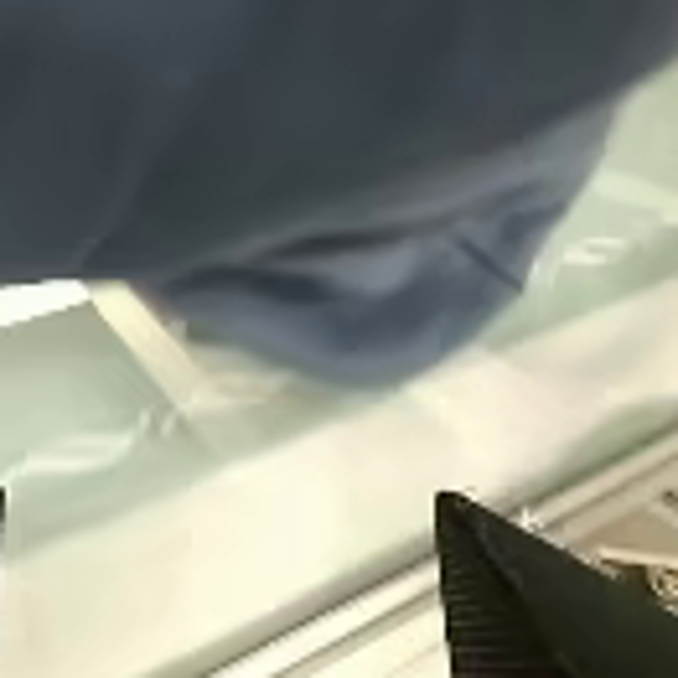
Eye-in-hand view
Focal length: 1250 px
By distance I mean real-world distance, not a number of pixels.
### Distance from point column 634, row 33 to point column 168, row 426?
approximately 138 mm

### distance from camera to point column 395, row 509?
approximately 314 mm

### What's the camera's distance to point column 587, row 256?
approximately 317 mm

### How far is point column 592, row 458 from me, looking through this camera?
approximately 365 mm

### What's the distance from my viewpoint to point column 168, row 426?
approximately 247 mm

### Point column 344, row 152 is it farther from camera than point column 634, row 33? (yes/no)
no

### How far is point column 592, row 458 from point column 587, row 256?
approximately 74 mm

